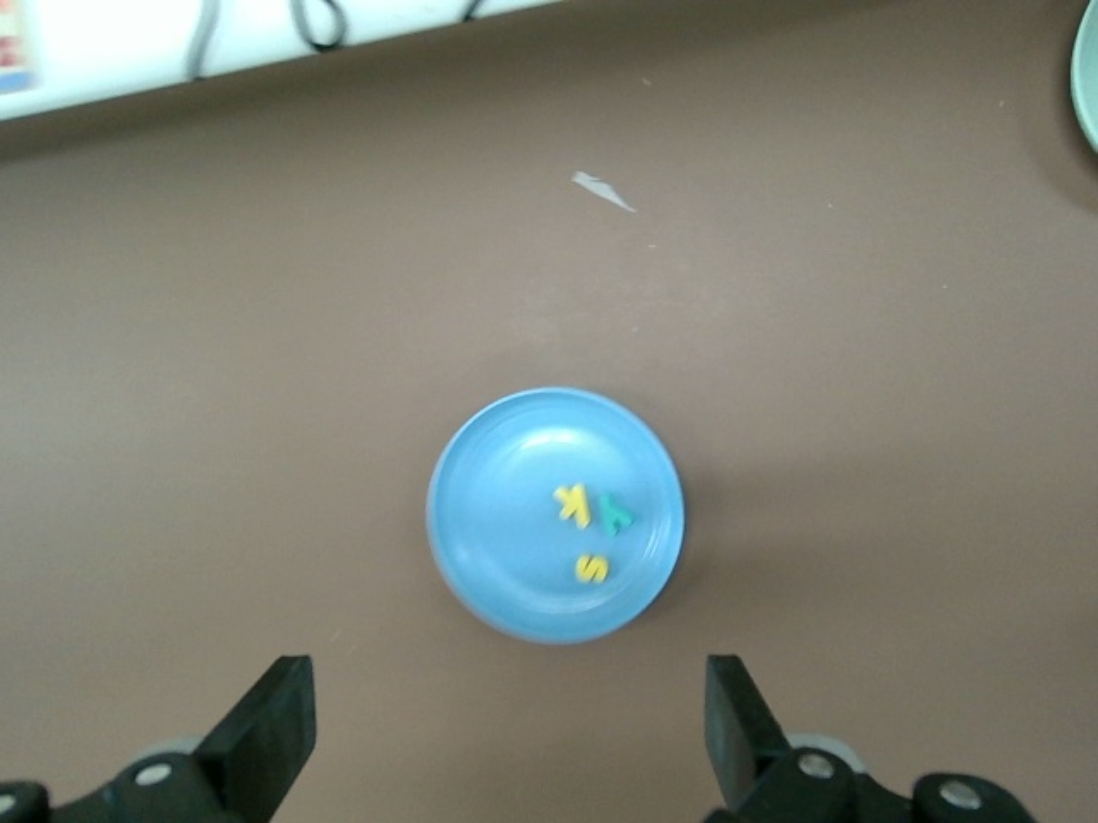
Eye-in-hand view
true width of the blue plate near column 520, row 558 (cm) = 19.7
